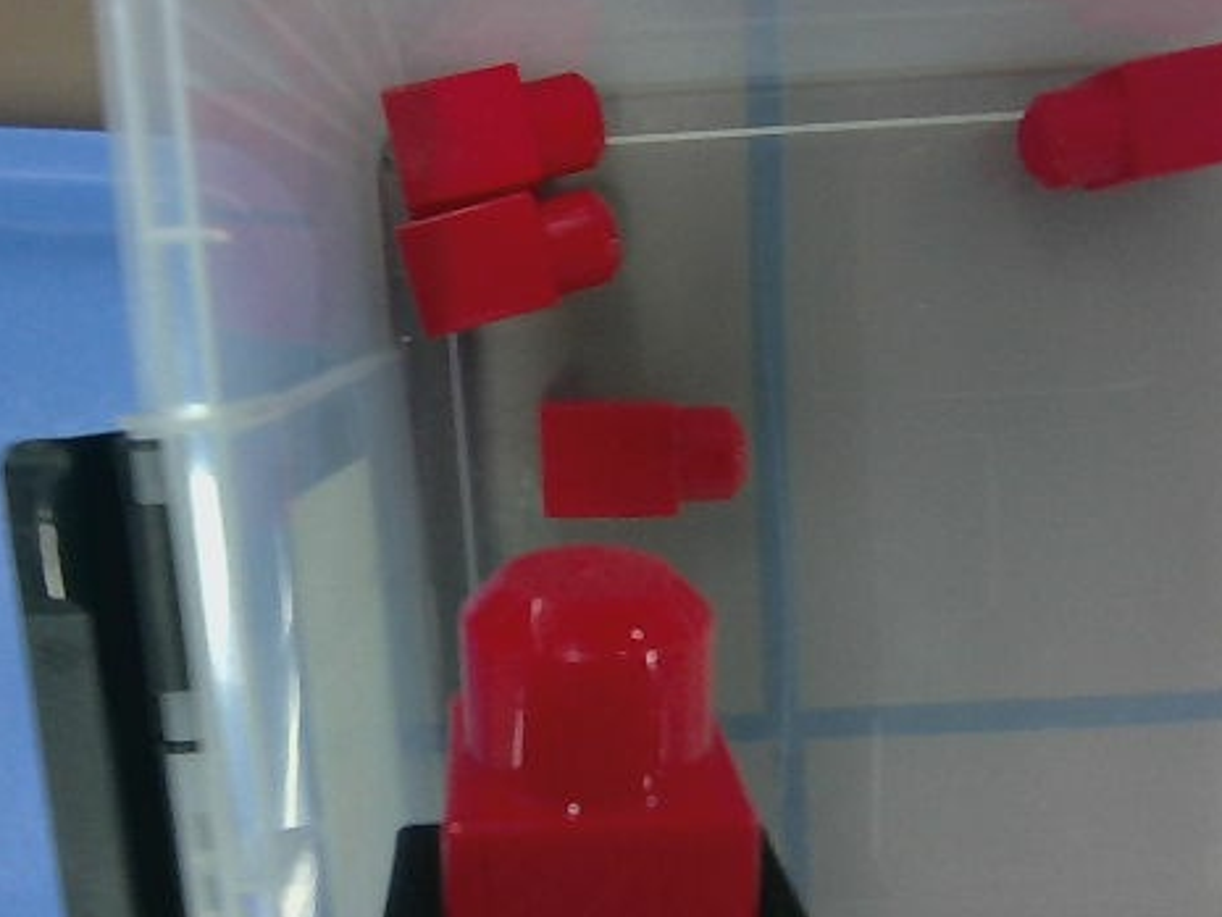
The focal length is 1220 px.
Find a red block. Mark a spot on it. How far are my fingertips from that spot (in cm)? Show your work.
Where the fingertips would meet: at (579, 895), depth: about 16.0 cm
Red block: at (603, 828), depth: about 12.5 cm
Ahead = object depth - fingertip depth = 12.5 - 16.0 = -3.5 cm
Right of the fingertips: about 0.0 cm
Down from the fingertips: about -2.0 cm
Total distance = sqrt(ahead^2 + right^2 + down^2) = sqrt((-3.5)^2 + 0.0^2 + (-2.0)^2) = 4.0 cm
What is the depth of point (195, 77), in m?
0.174
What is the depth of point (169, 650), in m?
0.183
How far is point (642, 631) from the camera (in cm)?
13.2
